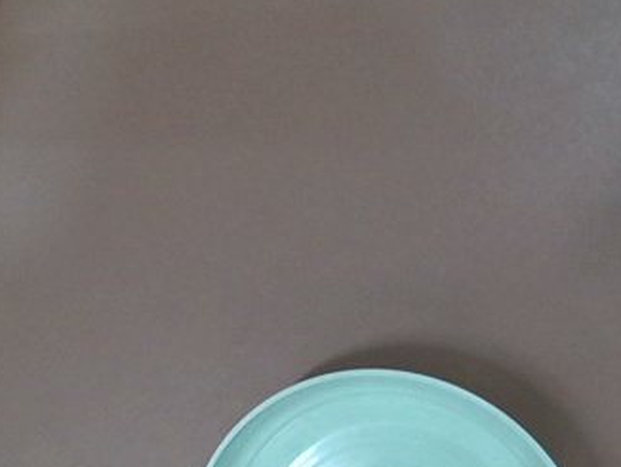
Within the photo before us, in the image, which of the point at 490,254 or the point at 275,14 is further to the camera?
the point at 275,14

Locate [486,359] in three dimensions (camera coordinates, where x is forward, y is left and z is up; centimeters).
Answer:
(34.8, -8.5, -6.1)

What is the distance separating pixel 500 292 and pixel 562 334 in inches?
1.39

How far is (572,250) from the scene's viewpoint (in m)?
0.337

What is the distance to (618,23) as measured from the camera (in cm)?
33.5

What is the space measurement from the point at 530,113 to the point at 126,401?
258 millimetres

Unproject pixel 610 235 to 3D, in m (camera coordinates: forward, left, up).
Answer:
(0.333, -0.138, -0.001)

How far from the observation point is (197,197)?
1.287 ft

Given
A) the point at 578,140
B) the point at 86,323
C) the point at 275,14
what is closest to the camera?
the point at 578,140

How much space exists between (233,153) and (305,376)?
0.394 ft

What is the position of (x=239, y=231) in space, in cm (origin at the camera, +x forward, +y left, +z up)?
(38.5, 3.6, 0.0)

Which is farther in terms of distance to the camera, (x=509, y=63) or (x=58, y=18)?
(x=58, y=18)

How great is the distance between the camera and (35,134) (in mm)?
421

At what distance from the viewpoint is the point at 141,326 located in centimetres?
40.0

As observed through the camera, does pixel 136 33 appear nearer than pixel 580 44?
No

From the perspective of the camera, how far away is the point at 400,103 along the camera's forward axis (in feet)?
1.190

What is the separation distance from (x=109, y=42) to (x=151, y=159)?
0.218ft

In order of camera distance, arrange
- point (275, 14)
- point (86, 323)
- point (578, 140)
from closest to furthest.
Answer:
1. point (578, 140)
2. point (275, 14)
3. point (86, 323)

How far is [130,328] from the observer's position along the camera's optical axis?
40.2 cm

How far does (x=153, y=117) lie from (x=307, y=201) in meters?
0.096

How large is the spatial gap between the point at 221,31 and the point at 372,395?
0.654ft

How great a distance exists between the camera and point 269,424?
360 millimetres

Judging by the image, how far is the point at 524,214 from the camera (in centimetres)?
34.4
